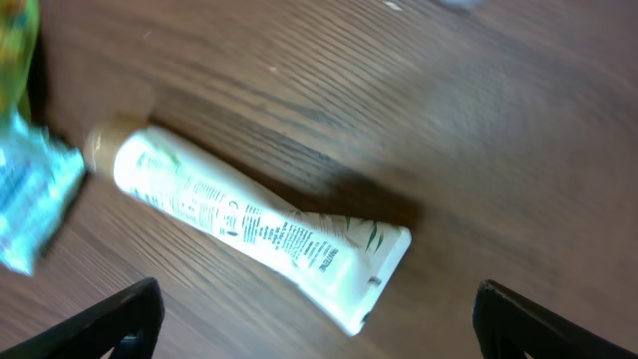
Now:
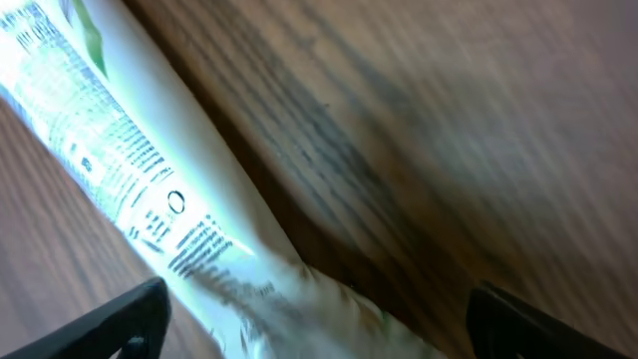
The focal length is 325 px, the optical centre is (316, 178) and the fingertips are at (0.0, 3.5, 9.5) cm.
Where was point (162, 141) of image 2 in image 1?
[218, 183]
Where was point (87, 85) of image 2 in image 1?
[179, 175]
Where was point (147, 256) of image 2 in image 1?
[232, 242]
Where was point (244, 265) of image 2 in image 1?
[272, 220]
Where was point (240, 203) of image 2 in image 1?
[259, 195]
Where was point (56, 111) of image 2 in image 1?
[172, 191]
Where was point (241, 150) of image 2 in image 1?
[252, 173]
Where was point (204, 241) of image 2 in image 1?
[251, 217]
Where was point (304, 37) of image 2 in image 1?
[257, 105]
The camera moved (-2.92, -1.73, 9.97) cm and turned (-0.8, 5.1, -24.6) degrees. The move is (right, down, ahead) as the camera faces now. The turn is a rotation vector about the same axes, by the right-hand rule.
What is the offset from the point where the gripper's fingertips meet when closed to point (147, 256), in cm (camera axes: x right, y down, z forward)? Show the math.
In image 1: (232, 242)
Lens distortion: small
With the camera's turn undone = (232, 242) rotated by (0.8, -5.1, 24.6) degrees = (183, 191)
Disparity in y = 191 - 256 = -65 px
Pixels from centre = 191 - 178 = 13 px
Depth = (focal length × move down - pixels from centre × move ahead) / disparity = (325 × (-1.73) - 13 × 9.97) / (-65) = (-562.25 - 129.61) / (-65) = -691.86 / (-65) = 10.6 cm
Right of the camera = (x - centre x) × depth / focal length = (147 - 316) × 10.6 / 325 = -5.5 cm
Down from the camera = (y - centre y) × depth / focal length = (256 - 178) × 10.6 / 325 = 2.5 cm
From the fingertips = (right, down, depth) - fingertips = (-5.5, 2.5, 10.6) - (0.0, 3.5, 9.5) = (-5.5, -1.0, 1.1) cm
Would closing now pinch that exact spot? no
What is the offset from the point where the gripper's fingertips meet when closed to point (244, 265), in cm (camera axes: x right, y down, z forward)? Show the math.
In image 1: (272, 220)
Lens distortion: small
With the camera's turn undone = (272, 220) rotated by (0.8, -5.1, 24.6) degrees = (230, 188)
Disparity in y = 188 - 265 = -77 px
Pixels from centre = 188 - 178 = 10 px
Depth = (focal length × move down - pixels from centre × move ahead) / disparity = (325 × (-1.73) - 10 × 9.97) / (-77) = (-562.25 - 99.7) / (-77) = -661.95 / (-77) = 8.6 cm
Right of the camera = (x - centre x) × depth / focal length = (244 - 316) × 8.6 / 325 = -1.9 cm
Down from the camera = (y - centre y) × depth / focal length = (265 - 178) × 8.6 / 325 = 2.3 cm
From the fingertips = (right, down, depth) - fingertips = (-1.9, 2.3, 8.6) - (0.0, 3.5, 9.5) = (-1.9, -1.2, -0.9) cm
Would closing now pinch that exact spot? maybe
